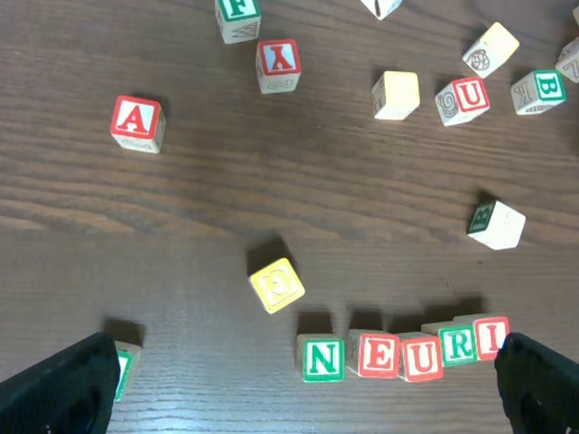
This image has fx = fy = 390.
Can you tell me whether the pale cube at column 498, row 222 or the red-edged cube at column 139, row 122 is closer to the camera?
the red-edged cube

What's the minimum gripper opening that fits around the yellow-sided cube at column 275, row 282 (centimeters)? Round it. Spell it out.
three centimetres

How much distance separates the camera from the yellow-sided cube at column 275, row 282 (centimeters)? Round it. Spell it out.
twenty-eight centimetres

